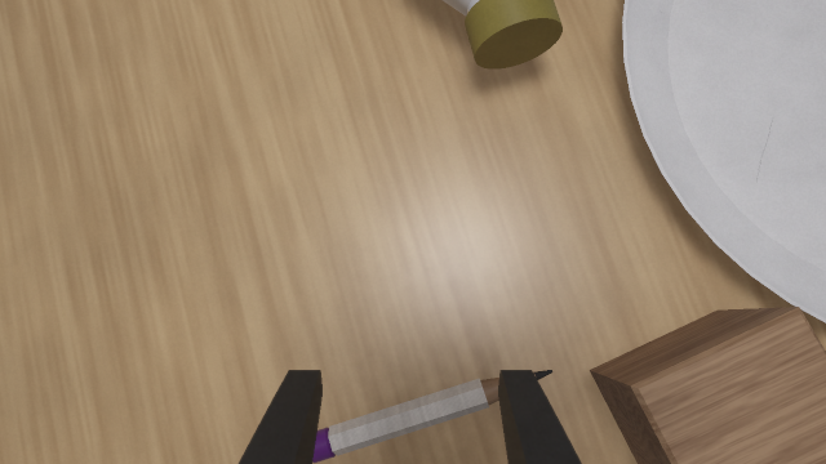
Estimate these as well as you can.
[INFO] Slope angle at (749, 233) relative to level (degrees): 29
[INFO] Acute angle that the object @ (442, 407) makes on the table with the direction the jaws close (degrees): 18
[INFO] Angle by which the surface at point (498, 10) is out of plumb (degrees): 67
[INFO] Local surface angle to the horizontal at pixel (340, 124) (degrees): 0
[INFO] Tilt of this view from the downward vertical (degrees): 11
